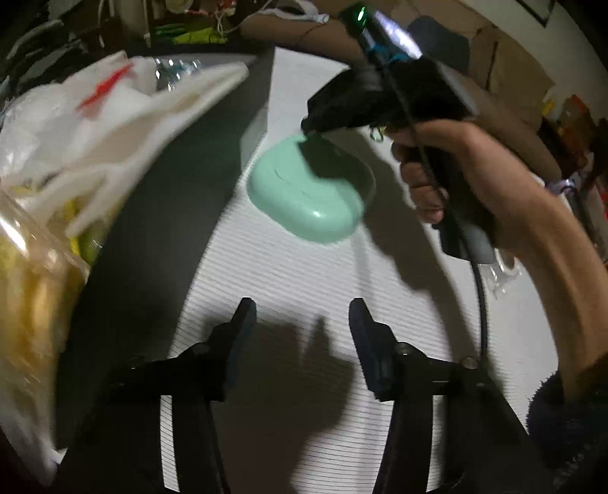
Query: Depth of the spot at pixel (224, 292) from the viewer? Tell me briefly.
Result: 190 mm.
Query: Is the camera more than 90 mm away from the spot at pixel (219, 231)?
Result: yes
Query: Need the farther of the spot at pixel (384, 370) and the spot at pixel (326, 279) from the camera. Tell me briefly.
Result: I think the spot at pixel (326, 279).
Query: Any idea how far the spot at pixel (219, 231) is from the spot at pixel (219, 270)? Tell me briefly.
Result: About 38 mm.
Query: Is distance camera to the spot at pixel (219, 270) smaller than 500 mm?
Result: yes
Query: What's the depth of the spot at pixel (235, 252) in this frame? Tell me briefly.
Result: The camera is 207 mm from the spot at pixel (235, 252).
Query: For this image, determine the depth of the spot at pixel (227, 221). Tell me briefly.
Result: 219 mm from the camera.
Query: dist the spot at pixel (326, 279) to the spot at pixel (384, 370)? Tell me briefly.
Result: Approximately 143 mm.
